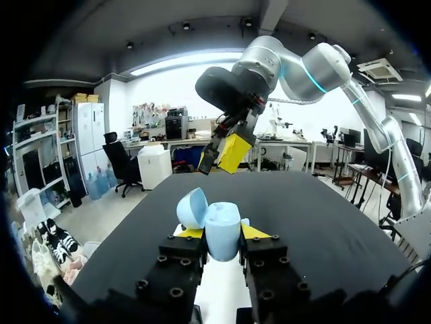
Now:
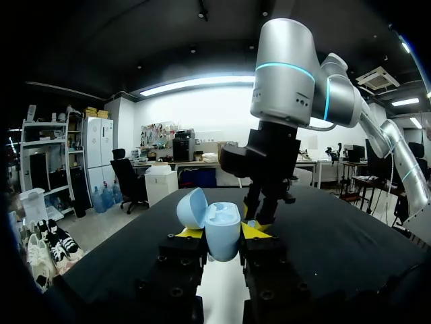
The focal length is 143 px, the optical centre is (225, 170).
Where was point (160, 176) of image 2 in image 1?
[153, 156]
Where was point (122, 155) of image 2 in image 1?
[114, 138]
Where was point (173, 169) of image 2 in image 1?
[166, 148]
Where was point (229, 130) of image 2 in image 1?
hidden
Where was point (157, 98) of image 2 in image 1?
[148, 76]
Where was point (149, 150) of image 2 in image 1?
[142, 130]
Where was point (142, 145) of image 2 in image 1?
[134, 125]
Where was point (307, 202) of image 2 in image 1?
[302, 194]
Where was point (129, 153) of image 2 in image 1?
[121, 135]
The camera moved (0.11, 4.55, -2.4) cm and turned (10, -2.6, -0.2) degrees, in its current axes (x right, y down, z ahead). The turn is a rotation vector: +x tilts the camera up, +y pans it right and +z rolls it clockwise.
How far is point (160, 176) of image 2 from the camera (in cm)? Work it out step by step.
Same point in image 1: (153, 156)
Lens distortion: too large to triangulate
Estimated depth ≈ 200.8 cm
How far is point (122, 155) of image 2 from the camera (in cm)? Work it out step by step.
Same point in image 1: (114, 138)
Lens distortion: too large to triangulate
Estimated depth ≈ 176.4 cm
